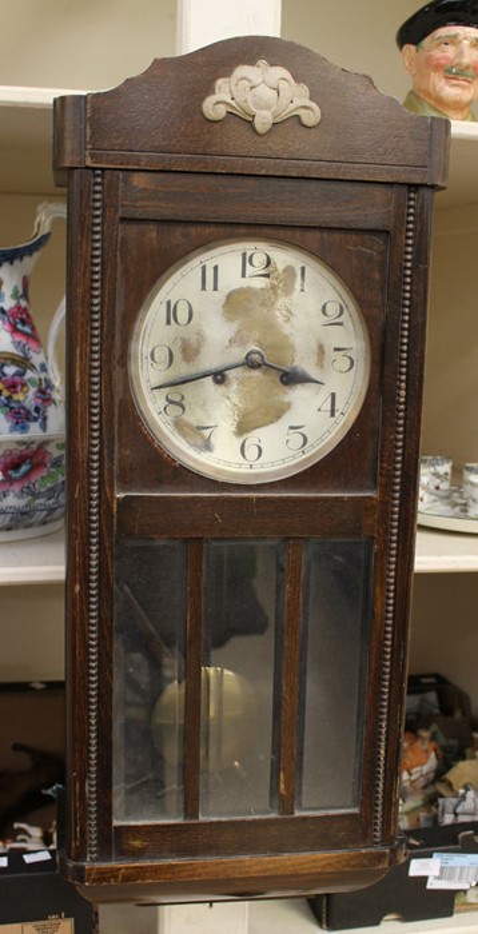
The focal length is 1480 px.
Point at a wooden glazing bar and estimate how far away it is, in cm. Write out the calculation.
Position in the image: (192, 683)
Opposite edges: (190, 817), (195, 539)
Size in pixels = sqrt((195 - 190)**2 + (817 - 539)**2) = 278 px
Real size ~ 25.0 cm
Depth = focal length * real size / size in pixels = 1480 * 25.0 / 278 = 133.1 cm
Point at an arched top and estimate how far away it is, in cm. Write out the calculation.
Position in the image: (253, 119)
Opposite edges: (58, 108), (447, 127)
Size in pixels = sqrt((447 - 58)**2 + (127 - 108)**2) = 389 px
Real size ~ 33.2 cm
Depth = focal length * real size / size in pixels = 1480 * 33.2 / 389 = 126.3 cm
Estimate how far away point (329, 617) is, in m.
1.341
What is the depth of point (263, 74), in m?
1.256
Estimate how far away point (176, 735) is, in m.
1.337
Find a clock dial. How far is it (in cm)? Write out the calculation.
Position in the image: (250, 362)
Opposite edges: (204, 474), (293, 247)
Size in pixels = sqrt((293 - 204)**2 + (474 - 247)**2) = 244 px
Real size ~ 21.4 cm
Depth = focal length * real size / size in pixels = 1480 * 21.4 / 244 = 129.8 cm
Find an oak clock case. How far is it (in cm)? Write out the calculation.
Position in the image: (242, 471)
Opposite edges: (228, 891), (255, 38)
Size in pixels = sqrt((255 - 228)**2 + (891 - 38)**2) = 853 px
Real size ~ 75.6 cm
Depth = focal length * real size / size in pixels = 1480 * 75.6 / 853 = 131.2 cm
